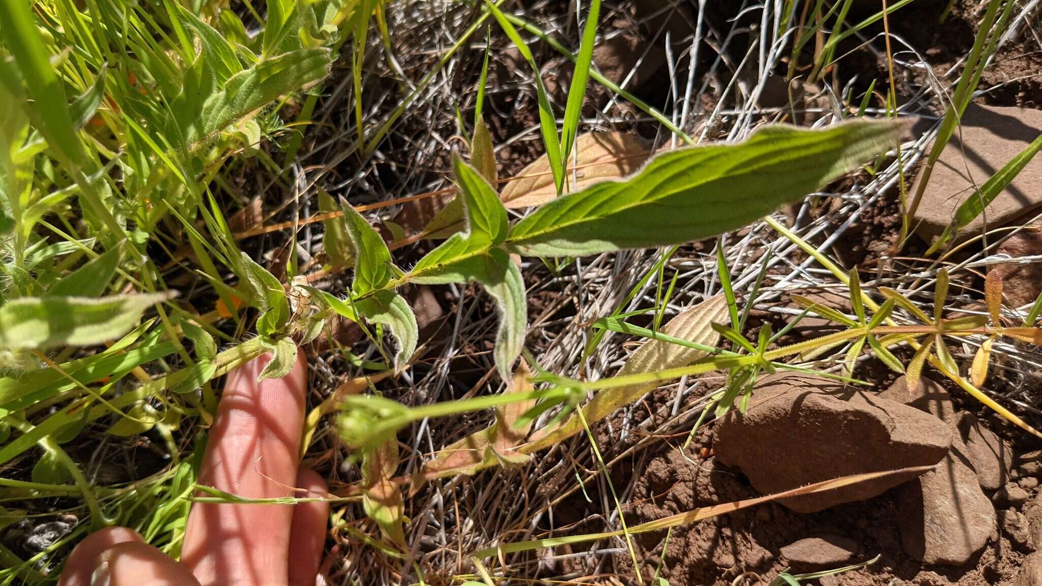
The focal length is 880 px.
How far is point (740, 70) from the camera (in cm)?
29.9
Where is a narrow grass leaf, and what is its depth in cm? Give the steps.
Pixel: (693, 513)
Endpoints: (478, 557), (930, 466)
Size in pixels = √((930 − 478)² + (557 − 466)²) = 461 px
Real size ≈ 13.0 cm
Distance = focal length × real size / size in pixels = 880 × 13.0 / 461 = 24.8 cm
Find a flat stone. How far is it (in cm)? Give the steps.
Pixel: (827, 439)
Endpoints: (716, 435), (949, 443)
Size in pixels = √((949 − 716)² + (443 − 435)²) = 233 px
Real size ≈ 6.5 cm
Distance = focal length × real size / size in pixels = 880 × 6.5 / 233 = 24.5 cm
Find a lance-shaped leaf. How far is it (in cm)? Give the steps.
Pixel: (701, 189)
Endpoints: (508, 245), (898, 129)
Size in pixels = √((898 − 508)² + (245 − 129)²) = 407 px
Real size ≈ 7.9 cm
Distance = focal length × real size / size in pixels = 880 × 7.9 / 407 = 17.1 cm
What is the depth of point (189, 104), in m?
0.223
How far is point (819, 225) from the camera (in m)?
0.279
